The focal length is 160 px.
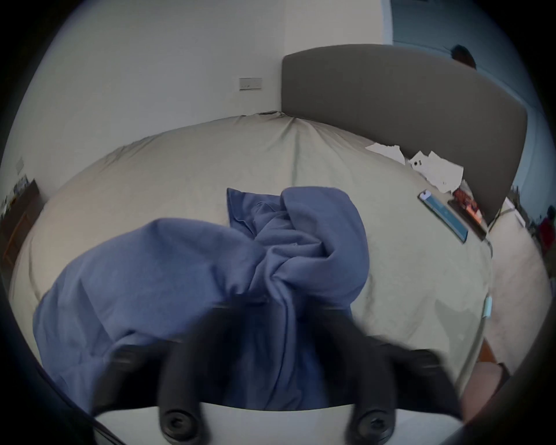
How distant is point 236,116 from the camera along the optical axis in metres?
1.038

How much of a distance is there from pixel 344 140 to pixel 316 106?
1.451 feet

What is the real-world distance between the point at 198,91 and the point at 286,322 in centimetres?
129.2

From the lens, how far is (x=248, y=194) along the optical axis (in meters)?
0.232

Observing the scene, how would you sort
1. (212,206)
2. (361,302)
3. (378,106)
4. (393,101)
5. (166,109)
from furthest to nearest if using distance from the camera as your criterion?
(166,109)
(378,106)
(393,101)
(212,206)
(361,302)

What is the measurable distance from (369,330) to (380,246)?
0.118 m

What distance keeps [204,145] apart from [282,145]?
275 mm

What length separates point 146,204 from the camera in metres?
0.249

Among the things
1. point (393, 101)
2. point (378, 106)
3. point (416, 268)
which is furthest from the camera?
point (378, 106)

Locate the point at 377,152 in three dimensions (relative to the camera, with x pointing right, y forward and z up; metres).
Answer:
(0.369, 0.511, 0.264)

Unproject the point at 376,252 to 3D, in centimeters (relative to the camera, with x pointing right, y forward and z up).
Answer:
(13.0, 19.2, -3.9)

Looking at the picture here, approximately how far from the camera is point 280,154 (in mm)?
411

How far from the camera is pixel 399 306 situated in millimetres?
138

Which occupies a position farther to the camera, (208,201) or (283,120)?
(283,120)

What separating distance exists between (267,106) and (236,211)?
1.272m

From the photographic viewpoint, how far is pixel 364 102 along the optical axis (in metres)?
0.563

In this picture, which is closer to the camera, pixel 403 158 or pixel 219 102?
pixel 403 158

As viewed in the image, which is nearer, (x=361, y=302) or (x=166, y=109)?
(x=361, y=302)

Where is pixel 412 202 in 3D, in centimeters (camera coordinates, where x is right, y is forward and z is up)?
(30.1, 28.9, 4.7)

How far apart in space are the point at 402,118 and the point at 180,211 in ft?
2.619

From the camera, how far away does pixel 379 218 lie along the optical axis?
244 mm

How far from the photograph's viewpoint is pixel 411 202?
28.9 centimetres

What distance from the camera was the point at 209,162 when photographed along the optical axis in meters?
0.374
